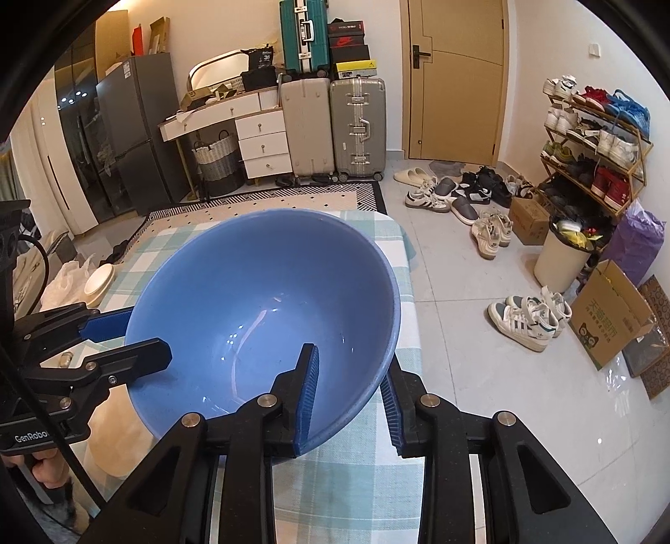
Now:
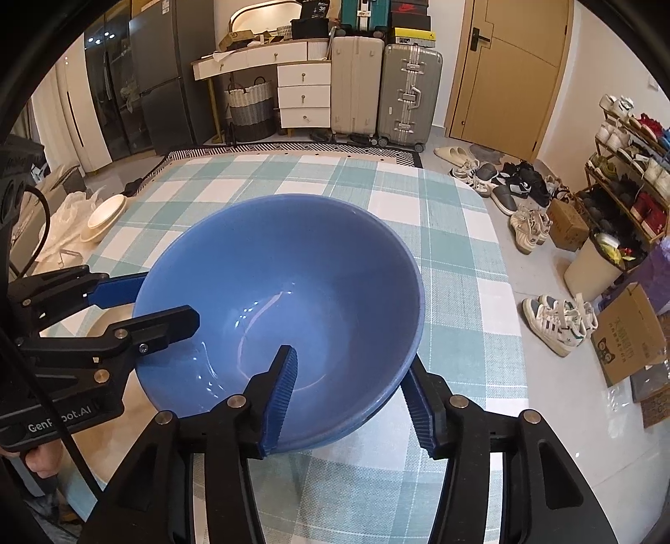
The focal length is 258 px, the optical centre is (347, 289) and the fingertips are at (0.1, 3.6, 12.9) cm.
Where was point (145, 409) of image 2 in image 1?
[144, 432]
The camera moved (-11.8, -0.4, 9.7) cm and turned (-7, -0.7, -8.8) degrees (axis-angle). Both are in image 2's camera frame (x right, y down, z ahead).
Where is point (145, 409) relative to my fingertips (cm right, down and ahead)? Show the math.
Match in image 1: (144, 432)
Lens distortion: too large to triangulate
Estimated depth ≈ 18.9 cm
Right of the camera ≈ -21.6 cm
Down from the camera ≈ 12.9 cm
From the fingertips = (right, down, depth) − fingertips = (-21.6, 12.9, 18.9) − (0.1, 3.6, 12.9) = (-21.7, 9.3, 6.0) cm
Between the fingers? no
